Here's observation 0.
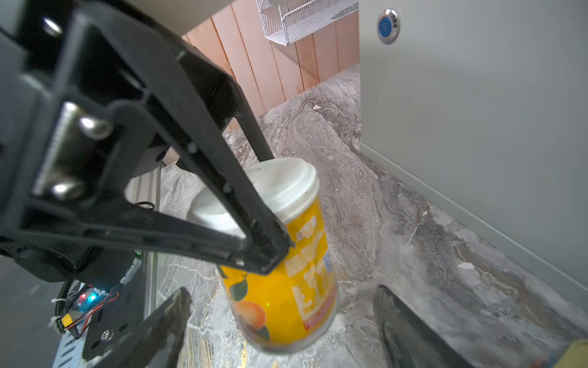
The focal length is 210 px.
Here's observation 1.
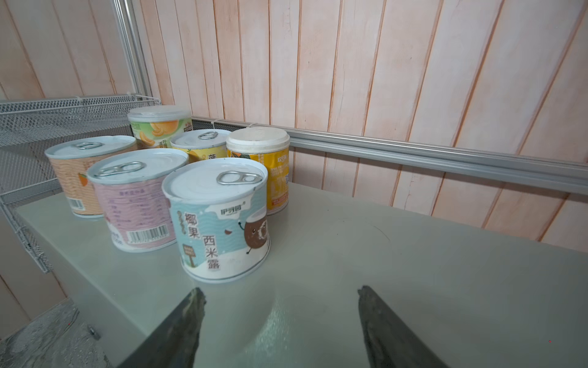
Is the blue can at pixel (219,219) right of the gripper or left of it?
left
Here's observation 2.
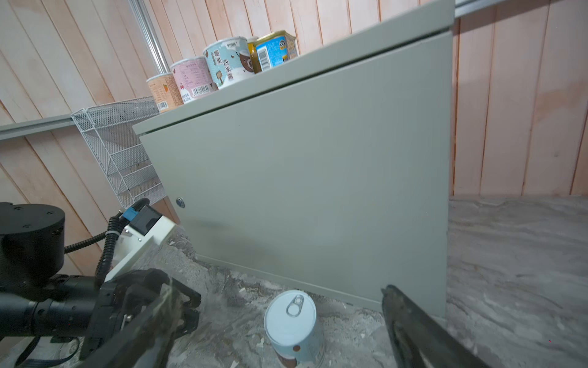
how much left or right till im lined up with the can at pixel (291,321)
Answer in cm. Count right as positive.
1.8
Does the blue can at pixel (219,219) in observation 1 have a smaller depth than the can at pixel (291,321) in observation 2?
yes
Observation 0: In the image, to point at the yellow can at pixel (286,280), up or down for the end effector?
up
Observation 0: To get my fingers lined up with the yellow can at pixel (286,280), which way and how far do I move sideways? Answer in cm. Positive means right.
0.4
